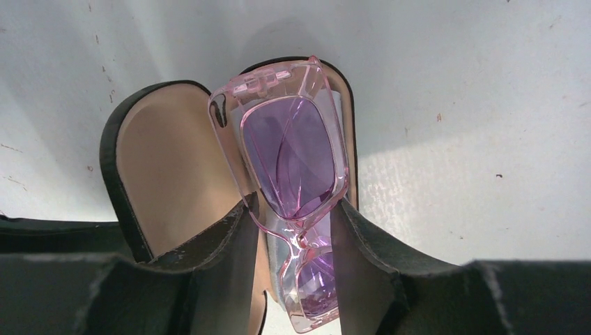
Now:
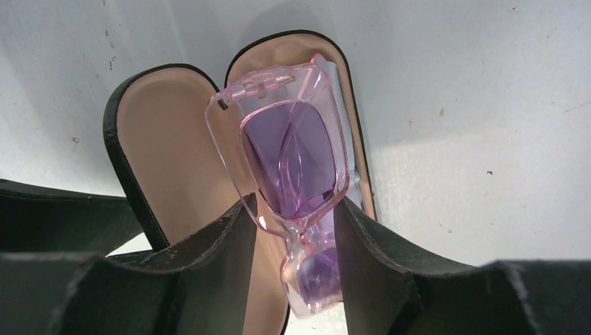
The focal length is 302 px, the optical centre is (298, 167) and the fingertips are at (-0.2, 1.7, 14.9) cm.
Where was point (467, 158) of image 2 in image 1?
[472, 162]
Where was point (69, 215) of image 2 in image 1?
[78, 245]
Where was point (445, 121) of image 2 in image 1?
[443, 126]
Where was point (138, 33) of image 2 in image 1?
[131, 65]
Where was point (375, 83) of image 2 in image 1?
[367, 92]
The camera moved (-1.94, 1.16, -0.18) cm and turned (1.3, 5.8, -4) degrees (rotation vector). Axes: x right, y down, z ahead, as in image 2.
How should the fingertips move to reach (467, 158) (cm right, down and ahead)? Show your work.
Match in image 1: (472, 162)
Lens distortion: small
Corrected for the turn = (472, 162) rotated by (-1.3, -5.8, 4) degrees = (433, 179)
Parallax in x = 433 - 467 = -34 px
Pixels from centre = 433 - 298 = 135 px
Depth = (focal length * move right - pixels from centre * move ahead) / parallax = (302 * (-1.94) - 135 * (-0.18)) / (-34) = (-585.88 - (-24.3)) / (-34) = -561.58 / (-34) = 16.5 cm
Right of the camera = (x - centre x) * depth / focal length = (467 - 298) * 16.5 / 302 = 9.2 cm
Down from the camera = (y - centre y) * depth / focal length = (158 - 167) * 16.5 / 302 = -0.5 cm
From the fingertips = (right, down, depth) - fingertips = (9.2, -0.5, 16.5) - (-0.2, 1.7, 14.9) = (9.4, -2.2, 1.6) cm
Between the fingers? no
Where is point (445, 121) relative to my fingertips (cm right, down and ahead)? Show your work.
Match in image 1: (443, 126)
Lens distortion: small
Corrected for the turn = (443, 126) rotated by (-1.3, -5.8, 4) degrees = (409, 143)
Parallax in x = 409 - 445 = -36 px
Pixels from centre = 409 - 298 = 111 px
Depth = (focal length * move right - pixels from centre * move ahead) / parallax = (302 * (-1.94) - 111 * (-0.18)) / (-36) = (-585.88 - (-19.98)) / (-36) = -565.9 / (-36) = 15.7 cm
Right of the camera = (x - centre x) * depth / focal length = (445 - 298) * 15.7 / 302 = 7.6 cm
Down from the camera = (y - centre y) * depth / focal length = (121 - 167) * 15.7 / 302 = -2.4 cm
From the fingertips = (right, down, depth) - fingertips = (7.6, -2.4, 15.7) - (-0.2, 1.7, 14.9) = (7.8, -4.1, 0.8) cm
Between the fingers? no
